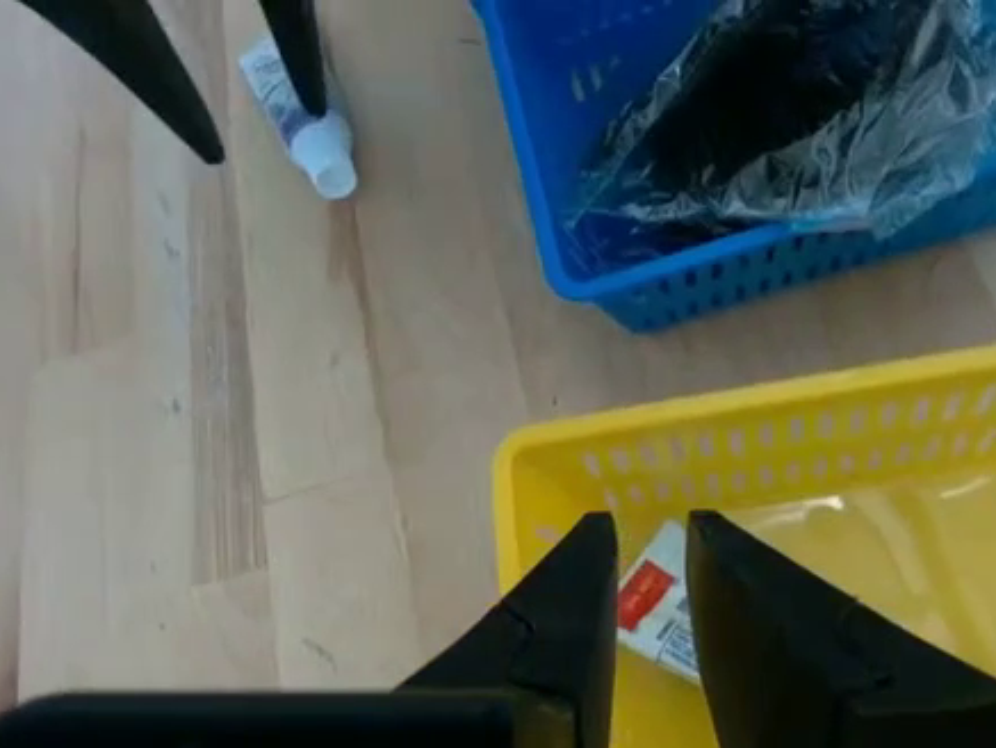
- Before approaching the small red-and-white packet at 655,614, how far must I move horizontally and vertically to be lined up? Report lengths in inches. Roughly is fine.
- right: 0 in and down: 2 in
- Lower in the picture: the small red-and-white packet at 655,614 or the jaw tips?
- the small red-and-white packet at 655,614
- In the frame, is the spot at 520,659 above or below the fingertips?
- below
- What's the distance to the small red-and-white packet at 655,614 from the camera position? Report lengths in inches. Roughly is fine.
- 7 in
